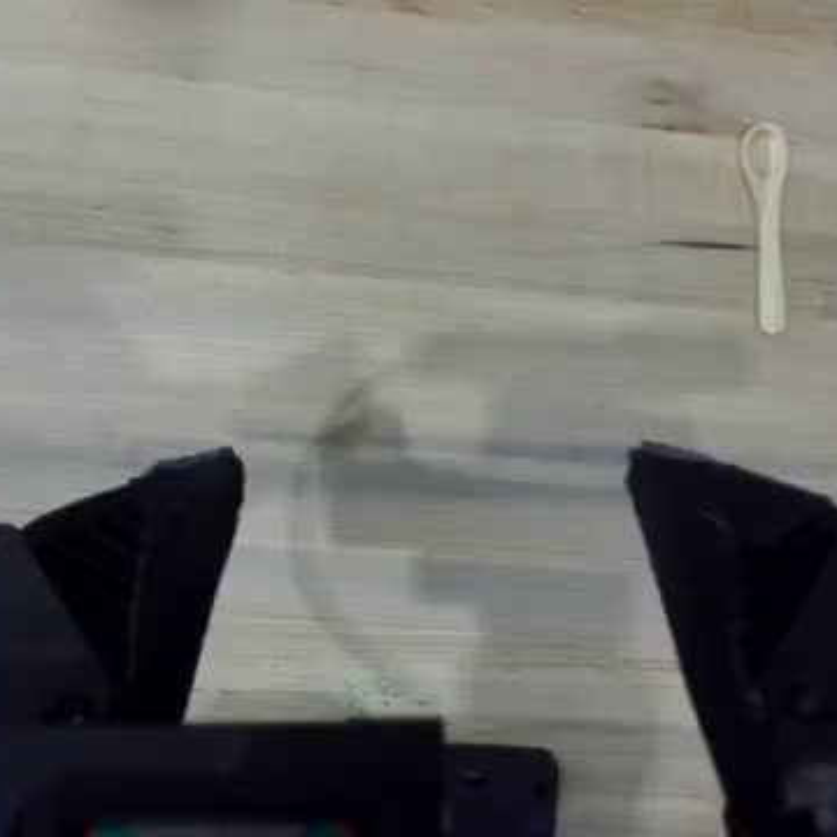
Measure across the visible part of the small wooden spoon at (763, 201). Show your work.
True size ≈ 11.1 cm
Endpoints: (763, 122), (763, 331)
Size in the image = 331 - 122 = 209 px
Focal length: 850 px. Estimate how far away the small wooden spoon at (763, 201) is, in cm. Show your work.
Distance = focal length * true size / size in the image = 850 * 11.1 / 209 = 45.1 cm
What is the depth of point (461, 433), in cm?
44.8
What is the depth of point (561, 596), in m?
0.455
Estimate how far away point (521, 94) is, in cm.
44.3
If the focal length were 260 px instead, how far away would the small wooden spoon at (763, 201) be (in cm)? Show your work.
Distance = focal length * true size / size in the image = 260 * 11.1 / 209 = 13.8 cm
